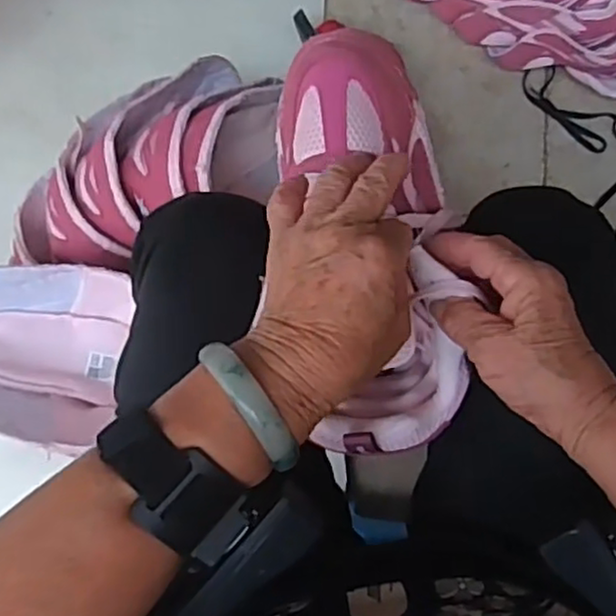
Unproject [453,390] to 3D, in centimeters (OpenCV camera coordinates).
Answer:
(8.6, 4.7, 38.2)

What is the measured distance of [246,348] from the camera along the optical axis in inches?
12.41

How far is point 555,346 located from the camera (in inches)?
12.10

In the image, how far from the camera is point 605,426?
29.3 cm

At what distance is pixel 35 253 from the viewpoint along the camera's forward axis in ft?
2.37

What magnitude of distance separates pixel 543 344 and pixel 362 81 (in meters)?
0.20

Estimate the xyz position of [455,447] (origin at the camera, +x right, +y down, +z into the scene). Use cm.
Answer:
(9.9, 9.1, 43.5)

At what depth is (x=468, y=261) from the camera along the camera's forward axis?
0.35m

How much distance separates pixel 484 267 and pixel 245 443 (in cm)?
14.5

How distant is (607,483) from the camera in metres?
0.29

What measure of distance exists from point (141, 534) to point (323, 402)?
9.0 centimetres

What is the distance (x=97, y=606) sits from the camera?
274 millimetres

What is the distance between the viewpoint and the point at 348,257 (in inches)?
12.22

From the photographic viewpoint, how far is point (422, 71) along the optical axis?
0.85 metres

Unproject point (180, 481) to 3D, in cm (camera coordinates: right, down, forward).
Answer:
(-4.8, 7.0, 28.8)
